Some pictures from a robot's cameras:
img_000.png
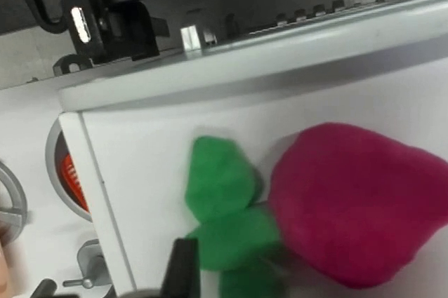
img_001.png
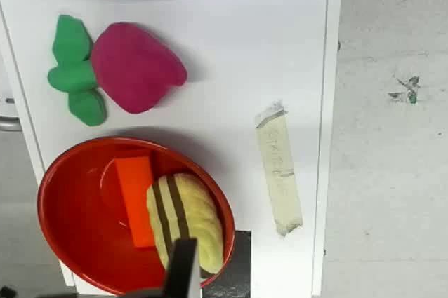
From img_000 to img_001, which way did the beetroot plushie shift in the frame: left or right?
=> Left.
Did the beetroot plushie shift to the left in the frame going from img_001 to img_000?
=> No.
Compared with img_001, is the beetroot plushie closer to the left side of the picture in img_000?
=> No.
